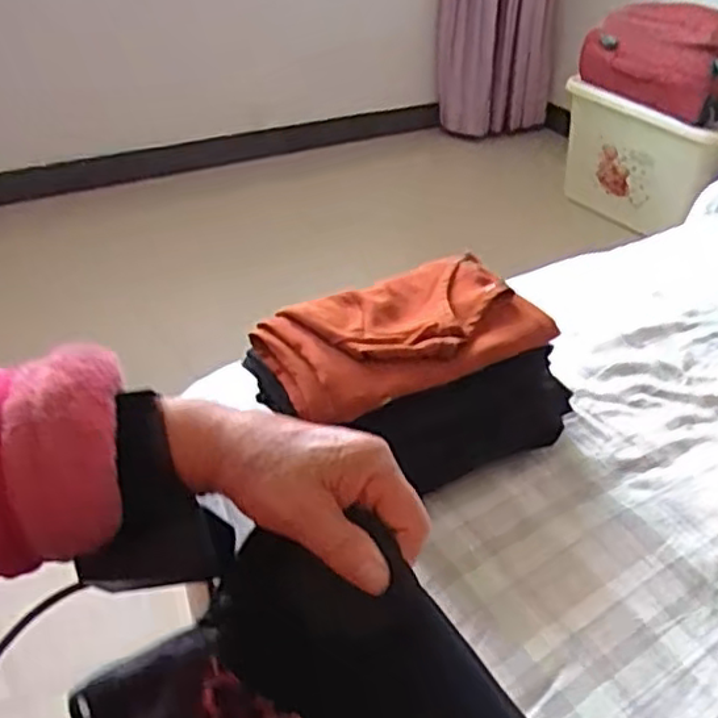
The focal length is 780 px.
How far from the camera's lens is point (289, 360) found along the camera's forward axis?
71.4cm

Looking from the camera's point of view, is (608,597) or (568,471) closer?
(608,597)

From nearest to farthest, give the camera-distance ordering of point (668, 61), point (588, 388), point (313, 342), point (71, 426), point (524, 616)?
point (71, 426)
point (524, 616)
point (313, 342)
point (588, 388)
point (668, 61)

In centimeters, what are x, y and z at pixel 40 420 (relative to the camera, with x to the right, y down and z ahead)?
(-13.8, 2.8, 35.8)

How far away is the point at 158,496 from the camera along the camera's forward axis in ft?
1.289

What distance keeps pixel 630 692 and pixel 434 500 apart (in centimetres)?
25.6

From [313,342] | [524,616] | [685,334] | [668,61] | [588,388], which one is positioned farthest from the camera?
[668,61]

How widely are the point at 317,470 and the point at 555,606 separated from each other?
37.6cm

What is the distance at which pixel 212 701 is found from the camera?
14.63 inches

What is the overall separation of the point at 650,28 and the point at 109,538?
250.9cm

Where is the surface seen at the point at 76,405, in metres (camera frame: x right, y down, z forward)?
(-0.124, 0.021, 0.361)

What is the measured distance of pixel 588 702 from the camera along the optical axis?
0.578m

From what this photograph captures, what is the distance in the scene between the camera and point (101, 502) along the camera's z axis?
369 mm

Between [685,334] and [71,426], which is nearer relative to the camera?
[71,426]

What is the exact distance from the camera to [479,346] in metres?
0.748

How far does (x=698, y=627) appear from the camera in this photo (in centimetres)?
62.8

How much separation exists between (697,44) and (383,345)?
2.054 meters

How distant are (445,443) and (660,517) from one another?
22.2 cm

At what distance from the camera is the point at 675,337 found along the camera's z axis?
1002 millimetres

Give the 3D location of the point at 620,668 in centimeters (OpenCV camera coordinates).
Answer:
(21.1, 25.1, 60.2)

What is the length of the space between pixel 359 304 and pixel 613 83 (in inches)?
85.72

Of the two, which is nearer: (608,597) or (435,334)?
(608,597)

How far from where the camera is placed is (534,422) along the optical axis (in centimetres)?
75.2
